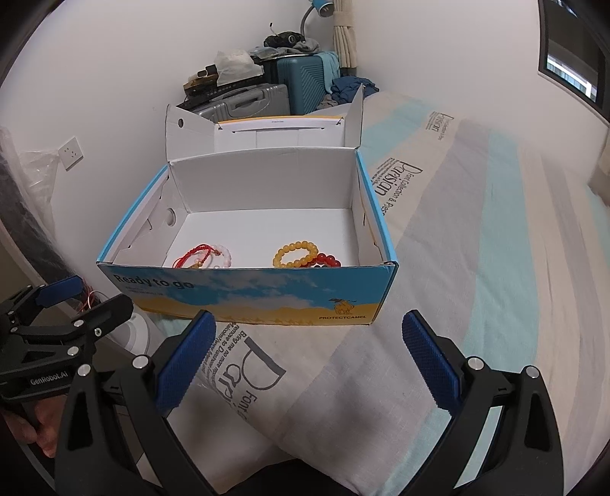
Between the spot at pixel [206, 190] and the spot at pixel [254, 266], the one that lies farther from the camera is the spot at pixel [206, 190].
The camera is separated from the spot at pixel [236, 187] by 39 cm.
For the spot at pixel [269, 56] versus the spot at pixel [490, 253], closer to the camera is the spot at pixel [490, 253].
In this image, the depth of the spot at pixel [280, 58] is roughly 76 cm.
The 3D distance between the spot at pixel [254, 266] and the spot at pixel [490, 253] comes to 41 cm.
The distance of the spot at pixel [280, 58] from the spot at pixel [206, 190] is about 80 cm.
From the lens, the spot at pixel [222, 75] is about 65 cm away.
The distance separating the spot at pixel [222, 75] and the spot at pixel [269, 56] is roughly 24 cm.
